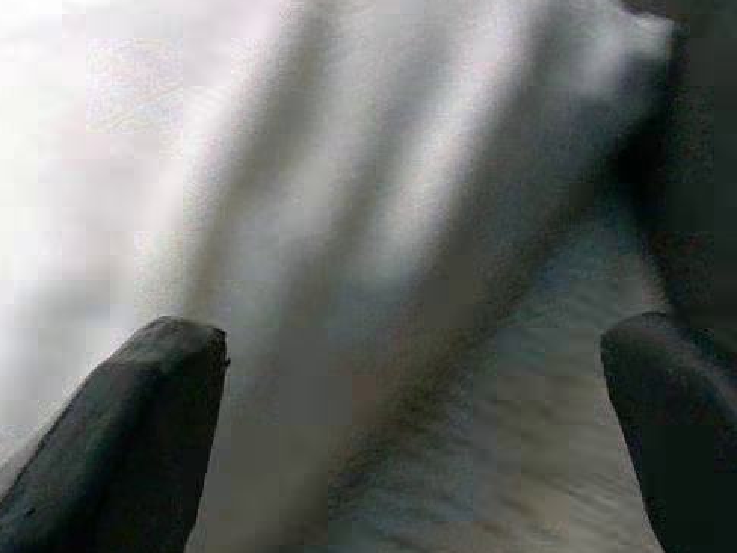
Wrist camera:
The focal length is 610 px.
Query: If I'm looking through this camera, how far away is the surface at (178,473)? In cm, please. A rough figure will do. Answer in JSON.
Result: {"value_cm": 8}
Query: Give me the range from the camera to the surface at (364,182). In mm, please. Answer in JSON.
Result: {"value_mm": 185}
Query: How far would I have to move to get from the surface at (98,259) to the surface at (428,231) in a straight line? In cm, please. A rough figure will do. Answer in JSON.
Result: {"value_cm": 9}
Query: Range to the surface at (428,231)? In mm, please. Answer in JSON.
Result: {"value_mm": 191}
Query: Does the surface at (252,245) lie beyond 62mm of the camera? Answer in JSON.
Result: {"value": true}
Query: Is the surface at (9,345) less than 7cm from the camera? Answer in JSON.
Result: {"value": false}
